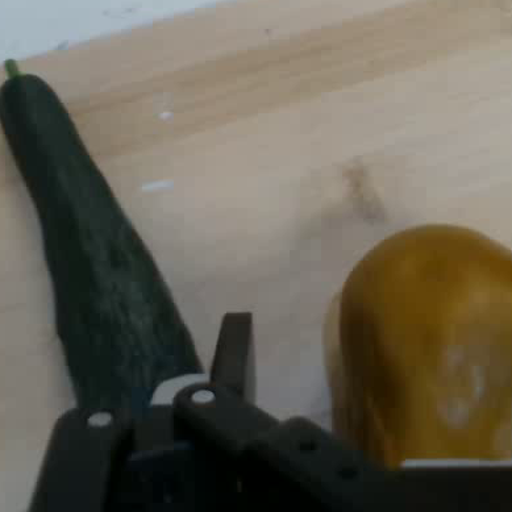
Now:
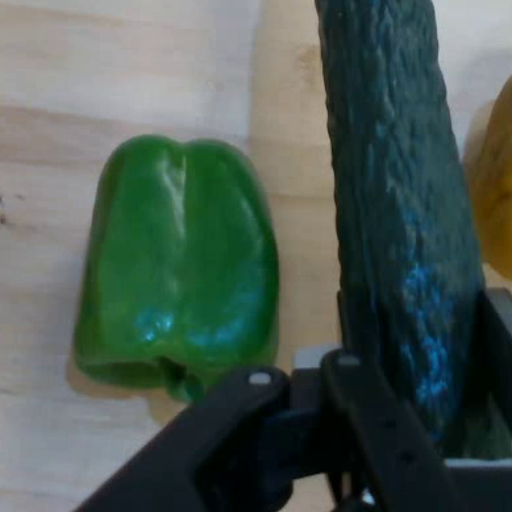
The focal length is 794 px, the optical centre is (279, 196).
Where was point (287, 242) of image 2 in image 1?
out of view
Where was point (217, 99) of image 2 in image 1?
out of view
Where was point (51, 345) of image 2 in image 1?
out of view
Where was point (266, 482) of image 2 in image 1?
moved
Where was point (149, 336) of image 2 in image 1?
out of view
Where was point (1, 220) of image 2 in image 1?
out of view
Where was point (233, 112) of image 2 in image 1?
out of view
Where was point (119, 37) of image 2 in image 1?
out of view
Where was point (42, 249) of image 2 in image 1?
out of view
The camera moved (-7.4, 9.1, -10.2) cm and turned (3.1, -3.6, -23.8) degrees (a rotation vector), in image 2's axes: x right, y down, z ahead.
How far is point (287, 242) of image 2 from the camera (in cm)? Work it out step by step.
In image 1: out of view, so can't triangulate
Depth by eye ≈ 31.0 cm
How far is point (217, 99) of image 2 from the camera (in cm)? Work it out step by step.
In image 1: out of view, so can't triangulate
Depth by eye ≈ 33.1 cm
